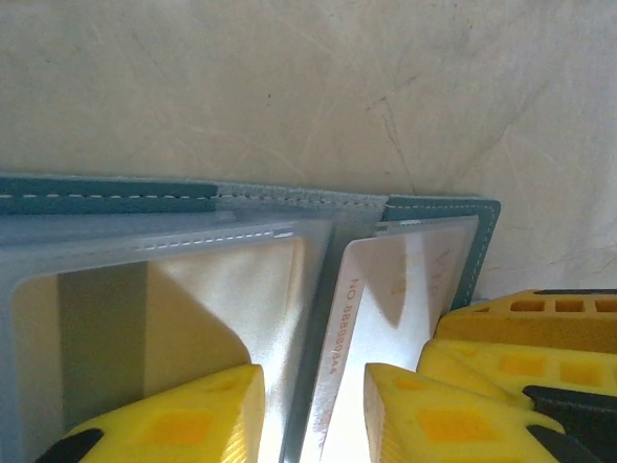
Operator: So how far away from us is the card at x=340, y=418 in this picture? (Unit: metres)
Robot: 0.12 metres from the camera.
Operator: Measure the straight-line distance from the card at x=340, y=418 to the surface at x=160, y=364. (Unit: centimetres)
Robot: My estimate is 6 centimetres.
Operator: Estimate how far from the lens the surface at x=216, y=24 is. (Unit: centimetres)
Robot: About 7 centimetres from the camera.
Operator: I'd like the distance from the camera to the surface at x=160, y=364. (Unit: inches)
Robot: Around 3 inches.
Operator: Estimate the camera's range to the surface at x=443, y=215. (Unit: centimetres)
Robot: Somewhere near 12 centimetres.
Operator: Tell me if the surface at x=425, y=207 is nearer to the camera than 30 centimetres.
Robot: yes
